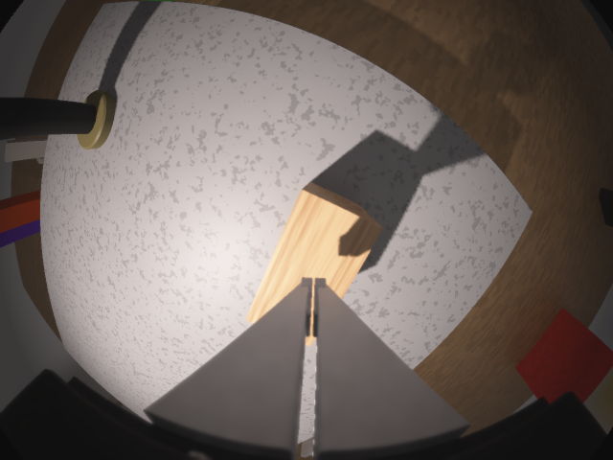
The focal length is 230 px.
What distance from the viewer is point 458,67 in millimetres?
802

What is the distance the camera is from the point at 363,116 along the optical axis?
0.196 meters

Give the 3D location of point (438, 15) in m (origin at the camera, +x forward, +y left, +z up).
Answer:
(0.713, -0.752, 1.222)

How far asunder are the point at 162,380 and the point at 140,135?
1.552 feet

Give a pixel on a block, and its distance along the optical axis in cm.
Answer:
[317, 248], 14.2 cm

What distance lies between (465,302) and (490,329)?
5.460ft

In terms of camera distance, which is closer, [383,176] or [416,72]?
[383,176]

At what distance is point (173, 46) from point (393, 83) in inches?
10.40

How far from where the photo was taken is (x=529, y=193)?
36.66 inches

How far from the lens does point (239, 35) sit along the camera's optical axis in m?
0.177

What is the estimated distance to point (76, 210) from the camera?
0.825 feet

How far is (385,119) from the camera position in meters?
0.195

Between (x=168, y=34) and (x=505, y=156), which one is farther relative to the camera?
(x=505, y=156)

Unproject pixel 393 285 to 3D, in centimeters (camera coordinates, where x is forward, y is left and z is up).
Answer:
(23.9, -9.8, -6.3)

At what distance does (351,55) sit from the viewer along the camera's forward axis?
178 mm

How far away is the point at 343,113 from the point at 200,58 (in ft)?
0.579

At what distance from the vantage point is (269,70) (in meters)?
0.189

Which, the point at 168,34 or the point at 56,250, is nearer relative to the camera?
the point at 168,34
